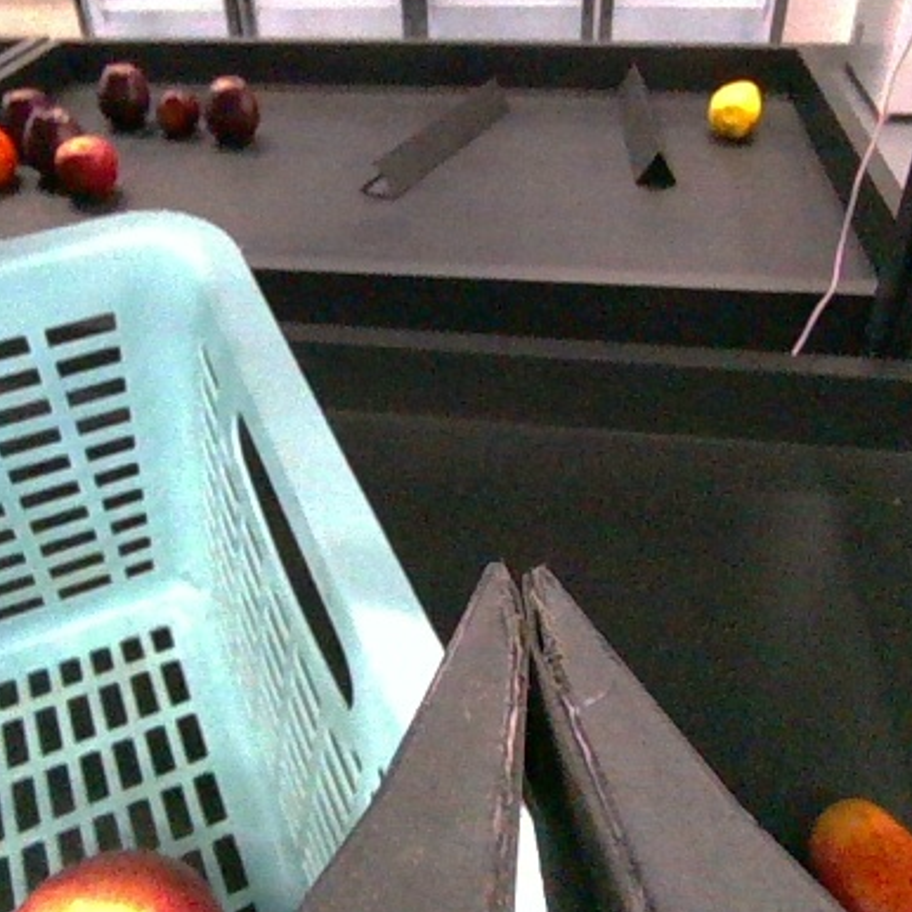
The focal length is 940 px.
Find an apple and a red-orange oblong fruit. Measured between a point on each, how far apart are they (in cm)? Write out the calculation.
Apple: pixel (232, 116), depth ≈ 137.0 cm
Red-orange oblong fruit: pixel (903, 891), depth ≈ 43.7 cm
Difference across the image ≈ 82.0 cm
Depth difference = 137.0 − 43.7 = 93.3 cm
Total distance = √(difference across the image² + depth difference²) = √(82.0² + 93.3²) = 124.2 cm
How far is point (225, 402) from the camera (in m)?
0.31
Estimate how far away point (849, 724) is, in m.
0.56
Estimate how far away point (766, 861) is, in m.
0.06
